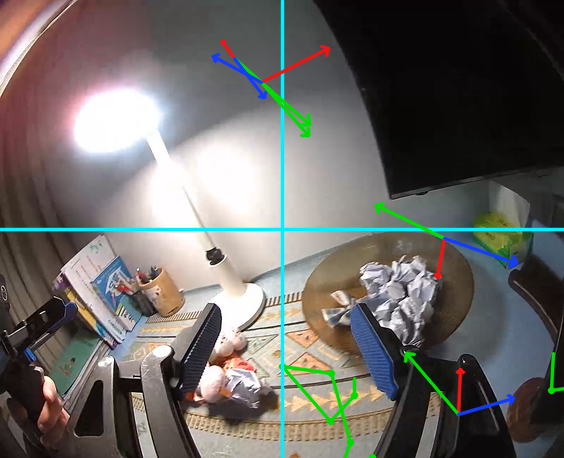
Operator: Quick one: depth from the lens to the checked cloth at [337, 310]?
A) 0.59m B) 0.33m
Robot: B) 0.33m
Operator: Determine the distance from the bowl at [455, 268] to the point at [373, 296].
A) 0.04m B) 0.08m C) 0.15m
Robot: C) 0.15m
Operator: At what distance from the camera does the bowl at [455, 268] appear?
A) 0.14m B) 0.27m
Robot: B) 0.27m
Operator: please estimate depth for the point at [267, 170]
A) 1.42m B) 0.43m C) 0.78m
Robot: B) 0.43m
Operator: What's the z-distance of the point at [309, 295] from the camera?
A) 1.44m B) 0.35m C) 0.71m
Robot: B) 0.35m
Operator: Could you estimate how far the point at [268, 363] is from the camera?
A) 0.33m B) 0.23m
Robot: A) 0.33m
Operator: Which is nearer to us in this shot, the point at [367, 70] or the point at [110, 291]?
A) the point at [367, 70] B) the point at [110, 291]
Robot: A) the point at [367, 70]
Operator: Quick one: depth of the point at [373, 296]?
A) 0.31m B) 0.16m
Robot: A) 0.31m
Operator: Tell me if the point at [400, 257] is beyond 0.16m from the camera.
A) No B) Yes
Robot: B) Yes
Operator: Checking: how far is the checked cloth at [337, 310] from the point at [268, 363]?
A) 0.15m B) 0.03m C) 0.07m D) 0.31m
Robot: A) 0.15m
